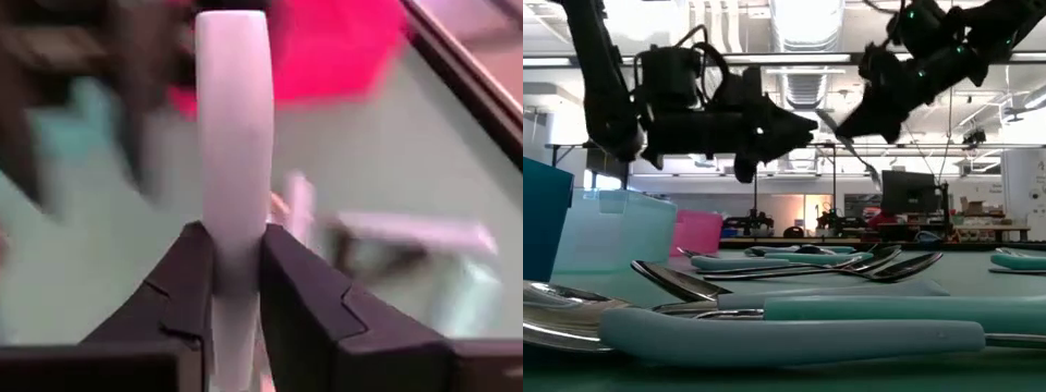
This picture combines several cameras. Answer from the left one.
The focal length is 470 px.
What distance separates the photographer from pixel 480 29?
1.823m

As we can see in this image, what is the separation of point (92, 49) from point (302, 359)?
0.145m

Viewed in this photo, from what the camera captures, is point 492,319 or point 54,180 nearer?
point 492,319

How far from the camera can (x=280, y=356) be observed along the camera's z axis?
0.090 metres

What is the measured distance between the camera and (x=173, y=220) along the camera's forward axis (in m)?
0.326

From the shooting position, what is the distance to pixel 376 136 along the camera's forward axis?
370mm

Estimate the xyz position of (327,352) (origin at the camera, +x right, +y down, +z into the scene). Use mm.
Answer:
(9, 22, 68)

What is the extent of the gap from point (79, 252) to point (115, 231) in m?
0.028

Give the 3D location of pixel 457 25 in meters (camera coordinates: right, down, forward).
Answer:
(0.732, -0.647, 1.839)

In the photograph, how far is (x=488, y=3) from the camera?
6.287 ft

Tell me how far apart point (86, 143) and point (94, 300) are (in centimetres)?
12.9

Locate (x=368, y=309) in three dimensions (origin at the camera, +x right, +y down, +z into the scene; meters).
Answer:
(0.015, 0.016, 0.072)

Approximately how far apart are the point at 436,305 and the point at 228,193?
242 millimetres

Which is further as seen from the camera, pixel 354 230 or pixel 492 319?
pixel 354 230

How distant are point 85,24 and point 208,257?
0.422 ft

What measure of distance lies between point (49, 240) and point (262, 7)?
0.226 m

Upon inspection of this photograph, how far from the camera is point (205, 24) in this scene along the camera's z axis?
76 millimetres

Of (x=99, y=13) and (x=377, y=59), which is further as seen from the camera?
(x=377, y=59)

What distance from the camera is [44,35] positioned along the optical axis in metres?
0.165

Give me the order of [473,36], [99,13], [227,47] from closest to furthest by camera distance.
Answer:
[227,47], [99,13], [473,36]

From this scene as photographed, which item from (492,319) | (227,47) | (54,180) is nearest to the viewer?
(227,47)

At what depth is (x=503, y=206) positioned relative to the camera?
33.1cm

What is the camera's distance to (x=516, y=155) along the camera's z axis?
0.352m
